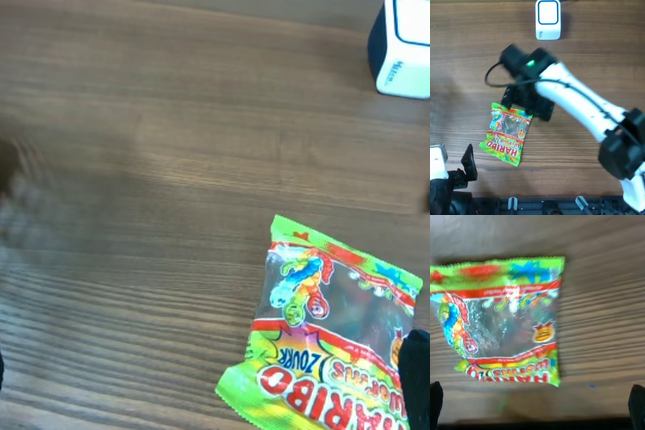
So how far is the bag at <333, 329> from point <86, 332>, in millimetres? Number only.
184
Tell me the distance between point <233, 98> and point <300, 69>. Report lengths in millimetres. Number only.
125
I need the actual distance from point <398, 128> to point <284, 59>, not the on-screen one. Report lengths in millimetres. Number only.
187
